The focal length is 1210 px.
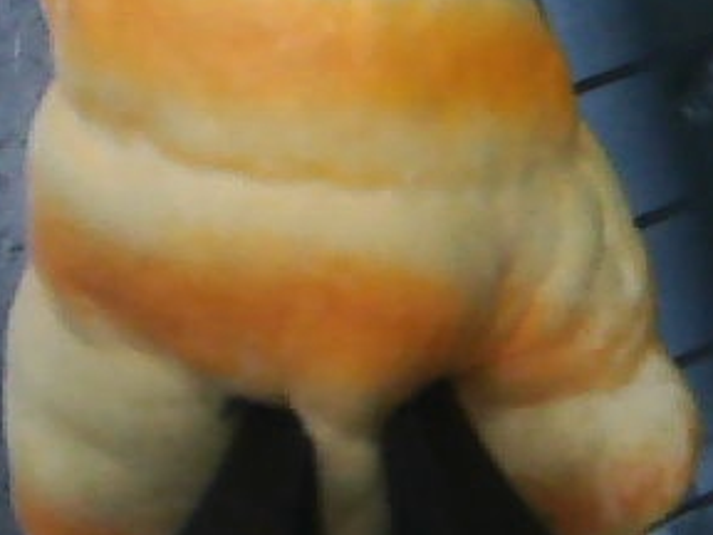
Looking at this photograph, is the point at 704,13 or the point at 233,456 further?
the point at 704,13

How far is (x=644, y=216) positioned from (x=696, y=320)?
2.5 cm

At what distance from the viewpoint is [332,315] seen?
0.102 metres

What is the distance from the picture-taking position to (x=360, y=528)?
0.106 m

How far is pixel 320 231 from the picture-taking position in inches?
4.02

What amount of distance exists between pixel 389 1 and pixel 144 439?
0.047m

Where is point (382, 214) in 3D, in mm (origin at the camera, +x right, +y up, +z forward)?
(2, 5, 104)

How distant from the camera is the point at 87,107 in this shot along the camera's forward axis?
109 millimetres

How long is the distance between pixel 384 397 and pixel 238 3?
0.119 feet

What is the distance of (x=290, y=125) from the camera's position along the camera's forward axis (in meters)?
0.102

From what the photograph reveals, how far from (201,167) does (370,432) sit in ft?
0.089

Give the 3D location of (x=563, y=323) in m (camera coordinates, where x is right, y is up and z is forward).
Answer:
(0.020, -0.005, 0.119)

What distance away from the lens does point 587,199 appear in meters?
0.123

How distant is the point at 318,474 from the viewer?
103 millimetres

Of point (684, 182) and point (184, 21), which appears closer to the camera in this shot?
point (184, 21)

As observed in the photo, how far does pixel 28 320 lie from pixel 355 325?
0.124 feet

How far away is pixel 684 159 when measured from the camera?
0.251 metres

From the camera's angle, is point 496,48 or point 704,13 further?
point 704,13

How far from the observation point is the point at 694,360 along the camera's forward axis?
253mm

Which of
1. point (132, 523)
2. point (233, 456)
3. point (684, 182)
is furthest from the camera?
point (684, 182)

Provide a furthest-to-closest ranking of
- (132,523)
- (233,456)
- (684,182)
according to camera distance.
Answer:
(684,182) → (132,523) → (233,456)

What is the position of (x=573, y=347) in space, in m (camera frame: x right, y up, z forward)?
(0.021, -0.008, 0.121)

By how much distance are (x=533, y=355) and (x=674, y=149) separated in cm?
14.4
